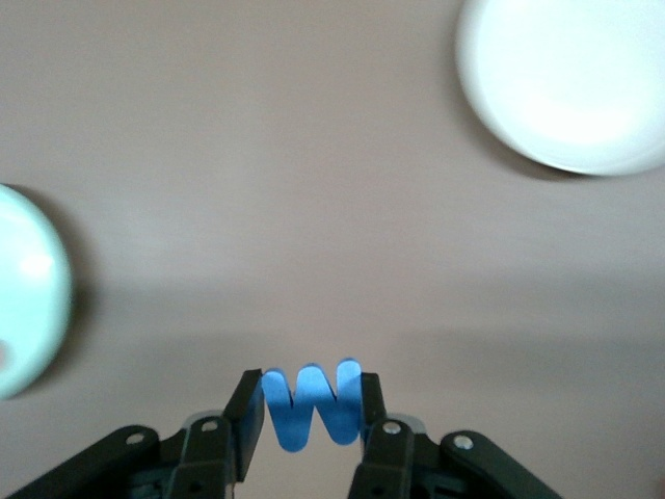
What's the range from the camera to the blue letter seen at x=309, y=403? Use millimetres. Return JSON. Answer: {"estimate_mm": 151}
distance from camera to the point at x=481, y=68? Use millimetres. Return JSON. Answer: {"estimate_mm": 328}
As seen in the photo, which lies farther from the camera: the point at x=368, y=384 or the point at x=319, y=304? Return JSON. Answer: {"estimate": "point at x=319, y=304"}
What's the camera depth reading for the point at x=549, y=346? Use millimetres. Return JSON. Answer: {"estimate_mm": 334}
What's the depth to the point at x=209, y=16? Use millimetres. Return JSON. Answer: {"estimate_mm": 360}
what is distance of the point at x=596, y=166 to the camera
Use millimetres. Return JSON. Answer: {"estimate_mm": 316}
